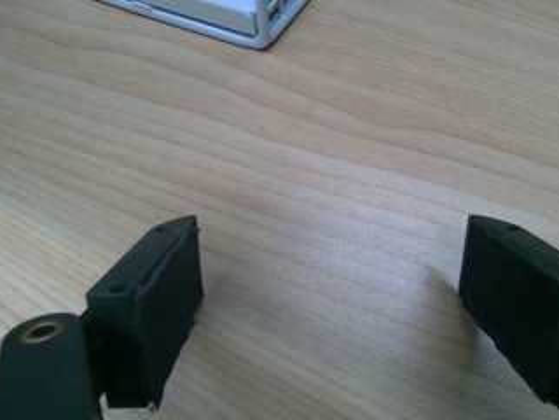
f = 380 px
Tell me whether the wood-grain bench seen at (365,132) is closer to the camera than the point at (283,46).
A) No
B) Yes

B) Yes

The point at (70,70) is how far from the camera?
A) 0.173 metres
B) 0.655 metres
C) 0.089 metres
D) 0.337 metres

A) 0.173 metres

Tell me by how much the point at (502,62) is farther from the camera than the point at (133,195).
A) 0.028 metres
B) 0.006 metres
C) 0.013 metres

A) 0.028 metres

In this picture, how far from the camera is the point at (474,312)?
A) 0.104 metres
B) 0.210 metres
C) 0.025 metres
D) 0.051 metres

A) 0.104 metres

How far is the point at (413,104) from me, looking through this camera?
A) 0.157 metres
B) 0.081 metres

A) 0.157 metres

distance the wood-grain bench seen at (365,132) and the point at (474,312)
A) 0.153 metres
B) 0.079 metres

B) 0.079 metres

